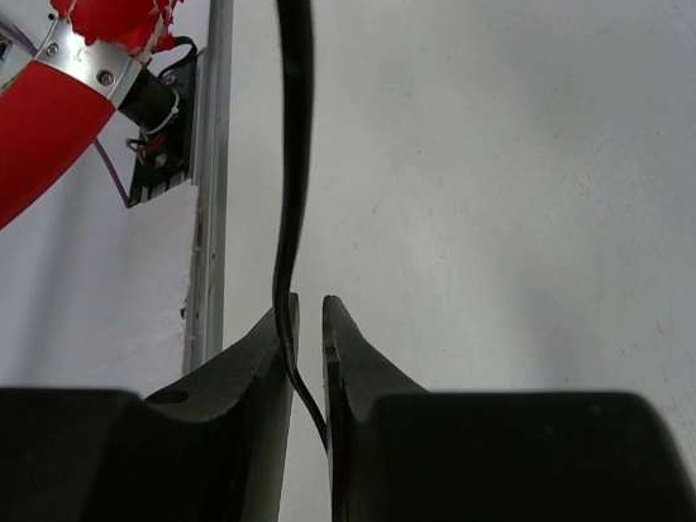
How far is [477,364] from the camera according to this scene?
296 millimetres

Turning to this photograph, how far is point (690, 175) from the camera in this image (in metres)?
0.279

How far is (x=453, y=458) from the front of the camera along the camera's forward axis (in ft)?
0.108

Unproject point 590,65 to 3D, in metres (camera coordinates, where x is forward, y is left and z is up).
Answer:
(0.342, -0.166, 0.135)

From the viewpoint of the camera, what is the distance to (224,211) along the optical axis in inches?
19.27

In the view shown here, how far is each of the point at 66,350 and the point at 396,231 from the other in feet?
1.316

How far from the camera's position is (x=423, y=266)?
34.3cm

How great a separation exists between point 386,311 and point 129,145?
1.494 ft

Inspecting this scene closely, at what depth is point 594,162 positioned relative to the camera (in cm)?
31.1

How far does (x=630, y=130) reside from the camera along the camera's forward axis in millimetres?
308

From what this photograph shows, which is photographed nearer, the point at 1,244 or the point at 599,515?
the point at 599,515

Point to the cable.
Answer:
(292, 133)

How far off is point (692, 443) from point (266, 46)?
1.803 feet

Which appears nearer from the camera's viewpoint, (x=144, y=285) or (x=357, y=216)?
(x=357, y=216)

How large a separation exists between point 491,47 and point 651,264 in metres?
0.219

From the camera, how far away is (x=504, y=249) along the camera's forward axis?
31.8cm

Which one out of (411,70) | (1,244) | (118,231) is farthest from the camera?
(1,244)

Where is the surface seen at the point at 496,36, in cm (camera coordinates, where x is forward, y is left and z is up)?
(39.8, -11.9, 18.1)
